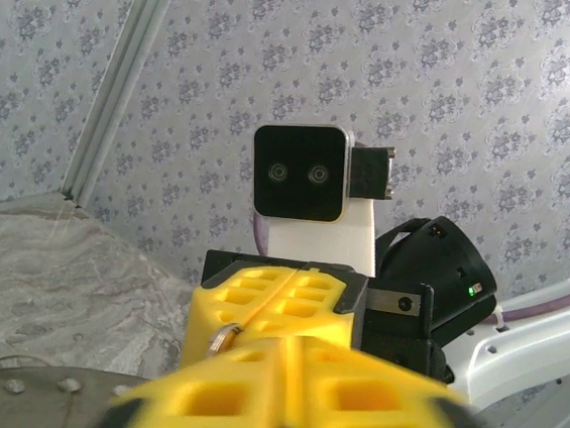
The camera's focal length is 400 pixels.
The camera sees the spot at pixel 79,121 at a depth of 744 millimetres.
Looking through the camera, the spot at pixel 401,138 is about 665 millimetres away.
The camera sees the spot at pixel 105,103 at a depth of 756 millimetres.
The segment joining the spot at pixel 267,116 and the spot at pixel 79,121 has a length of 362 millimetres.
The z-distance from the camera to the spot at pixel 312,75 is 680 millimetres.
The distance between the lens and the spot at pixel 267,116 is 712 millimetres.
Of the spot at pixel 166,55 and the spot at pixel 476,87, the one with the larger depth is the spot at pixel 166,55.
